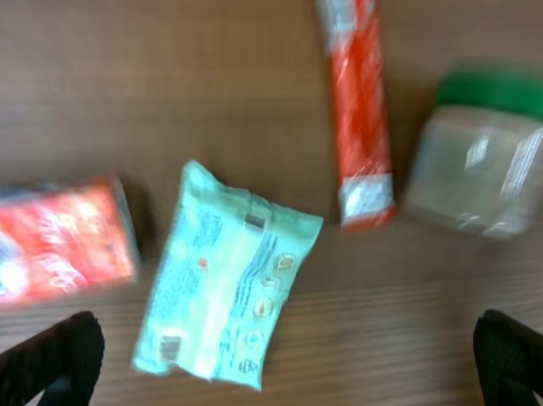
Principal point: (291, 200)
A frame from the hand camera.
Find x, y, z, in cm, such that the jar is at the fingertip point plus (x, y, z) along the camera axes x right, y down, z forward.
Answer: [9.8, -6.4, 8.2]
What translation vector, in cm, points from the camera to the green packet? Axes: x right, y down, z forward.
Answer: [-2.5, 2.0, 19.1]
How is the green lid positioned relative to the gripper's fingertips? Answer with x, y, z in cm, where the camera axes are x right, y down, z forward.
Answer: [11.3, -8.9, 8.8]
